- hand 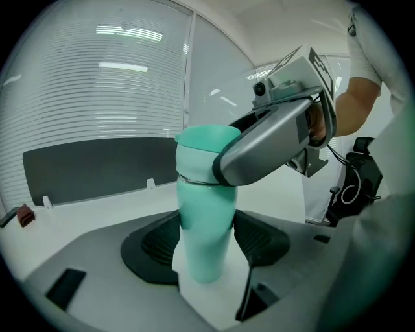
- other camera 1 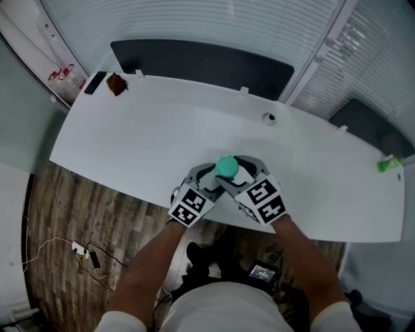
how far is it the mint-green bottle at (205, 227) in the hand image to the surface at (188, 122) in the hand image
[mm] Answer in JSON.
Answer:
{"value_mm": 591}
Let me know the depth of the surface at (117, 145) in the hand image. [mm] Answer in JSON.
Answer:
{"value_mm": 319}
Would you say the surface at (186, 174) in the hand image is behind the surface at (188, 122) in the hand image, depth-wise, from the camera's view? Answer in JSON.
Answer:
{"value": false}
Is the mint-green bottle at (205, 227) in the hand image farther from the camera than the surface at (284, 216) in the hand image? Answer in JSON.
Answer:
{"value": false}
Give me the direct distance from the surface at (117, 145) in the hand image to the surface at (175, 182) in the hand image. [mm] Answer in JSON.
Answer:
{"value_mm": 345}
